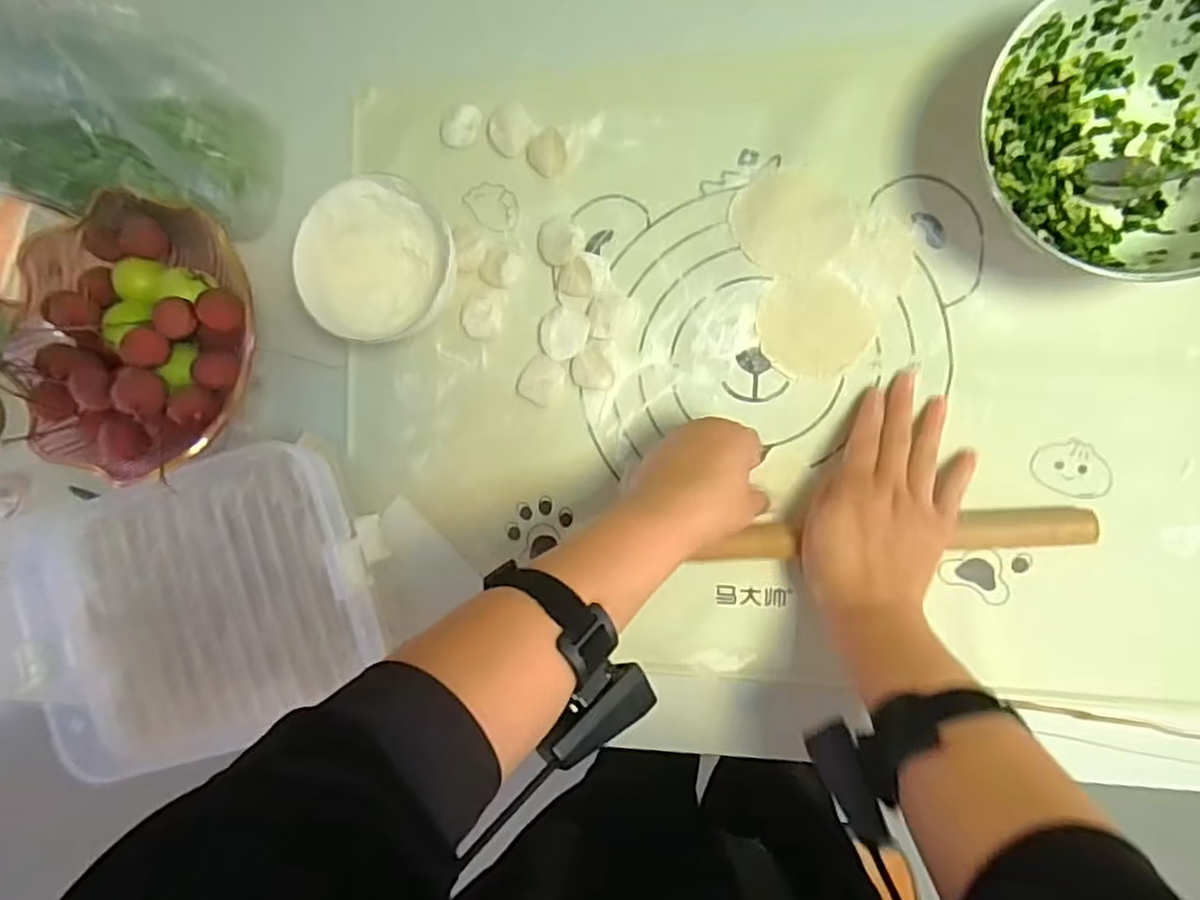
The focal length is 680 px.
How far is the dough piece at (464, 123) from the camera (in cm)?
57.0
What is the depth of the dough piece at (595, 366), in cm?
55.6
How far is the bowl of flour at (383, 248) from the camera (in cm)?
55.9
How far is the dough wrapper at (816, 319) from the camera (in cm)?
52.6
